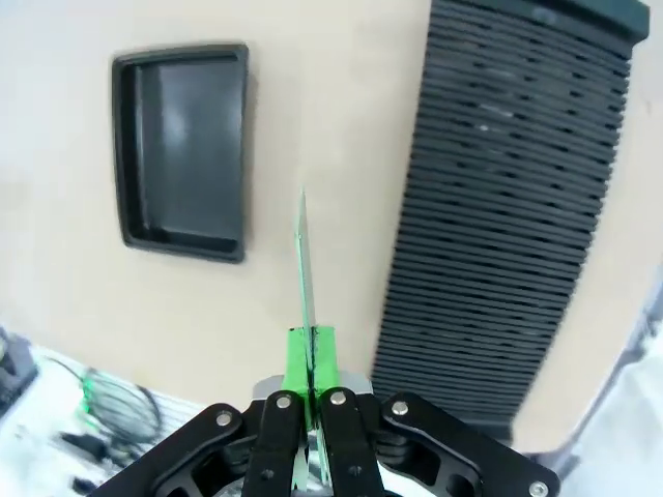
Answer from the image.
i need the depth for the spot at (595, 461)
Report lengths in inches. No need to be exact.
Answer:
41 inches
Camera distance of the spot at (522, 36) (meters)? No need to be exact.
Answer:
0.23 meters
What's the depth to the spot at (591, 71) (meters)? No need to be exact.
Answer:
0.22 meters
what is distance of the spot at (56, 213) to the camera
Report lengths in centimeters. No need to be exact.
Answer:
38 centimeters
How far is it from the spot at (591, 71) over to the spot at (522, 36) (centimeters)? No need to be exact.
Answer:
7 centimeters
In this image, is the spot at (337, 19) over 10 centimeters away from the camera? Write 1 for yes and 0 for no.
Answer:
1
